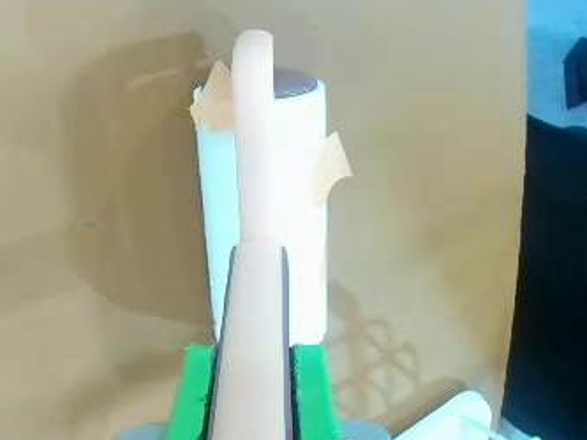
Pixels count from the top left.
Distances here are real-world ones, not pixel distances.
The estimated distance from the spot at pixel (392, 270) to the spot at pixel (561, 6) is 170 cm.
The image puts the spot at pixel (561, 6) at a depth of 171 cm.
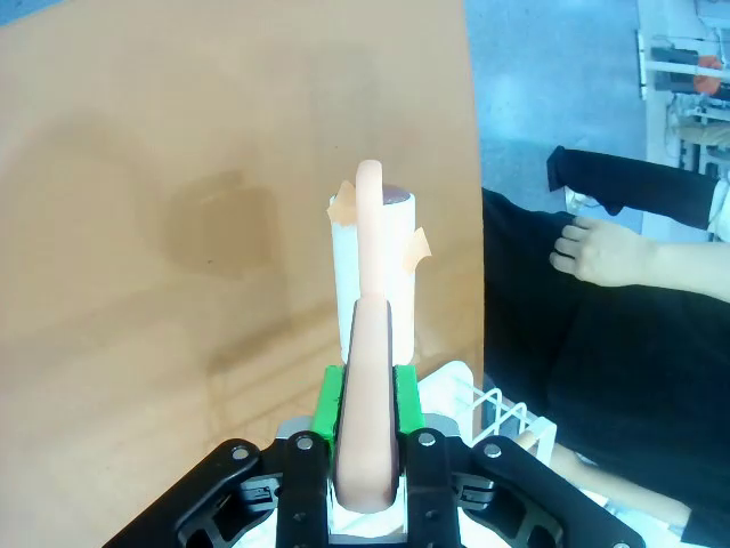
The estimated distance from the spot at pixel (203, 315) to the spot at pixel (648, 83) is 319 cm.
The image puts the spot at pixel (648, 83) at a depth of 219 cm.
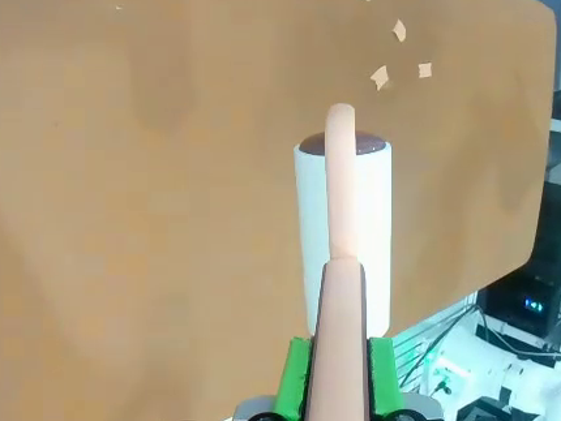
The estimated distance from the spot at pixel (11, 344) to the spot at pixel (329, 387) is 34 cm.
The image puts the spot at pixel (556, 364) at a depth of 174 cm.
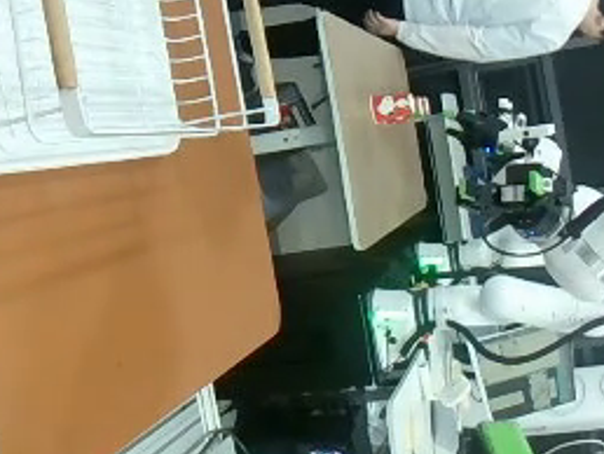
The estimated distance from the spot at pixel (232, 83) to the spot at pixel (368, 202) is 102 cm.
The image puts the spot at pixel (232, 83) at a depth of 119 cm.
